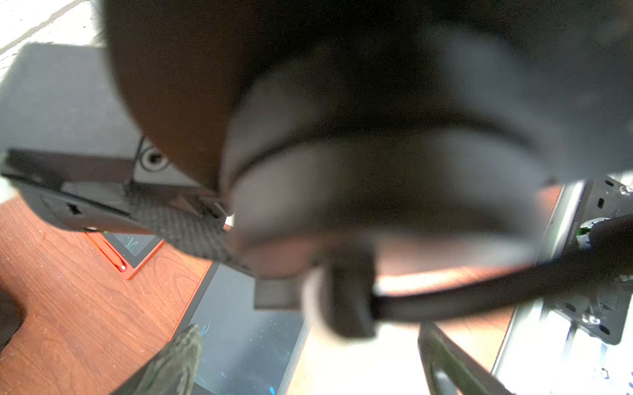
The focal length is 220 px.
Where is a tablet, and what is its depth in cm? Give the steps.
Pixel: (254, 342)
Endpoints: (182, 317), (294, 369)
Size in pixels = sqrt((294 - 182)^2 + (369 - 317)^2) = 123 px
Actual size: about 13.8 cm
Distance from the camera = focal length * actual size / size in pixels = 220 * 13.8 / 123 = 24.7 cm
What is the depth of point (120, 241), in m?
0.278
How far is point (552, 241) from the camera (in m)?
0.278
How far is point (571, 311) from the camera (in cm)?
24.7
